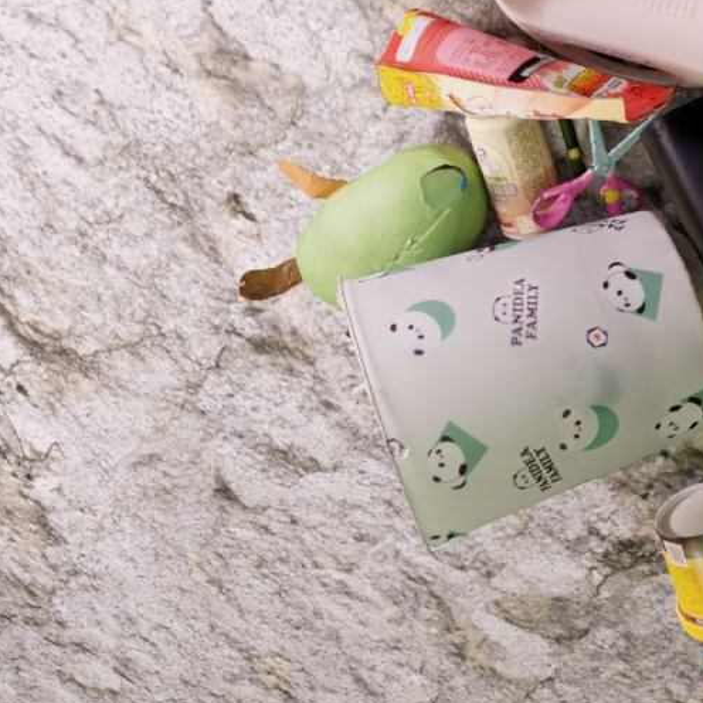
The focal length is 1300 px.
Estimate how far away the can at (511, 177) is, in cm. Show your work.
Edge pixels: (501, 117), (539, 233)
True size ≈ 9.9 cm
Size in the image = √((539 - 501)² + (233 - 117)²) = 122 px
Distance from the camera = focal length · true size / size in the image = 1300 · 9.9 / 122 = 105.5 cm
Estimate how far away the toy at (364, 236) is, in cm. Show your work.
Edge pixels: (247, 272), (469, 248)
True size ≈ 19.0 cm
Size in the image = √((469 - 247)² + (272 - 248)²) = 223 px
Distance from the camera = focal length · true size / size in the image = 1300 · 19.0 / 223 = 110.8 cm
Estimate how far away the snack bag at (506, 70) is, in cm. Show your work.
Edge pixels: (391, 34), (651, 115)
True size ≈ 19.9 cm
Size in the image = √((651 - 391)² + (115 - 34)²) = 272 px
Distance from the camera = focal length · true size / size in the image = 1300 · 19.9 / 272 = 95.1 cm
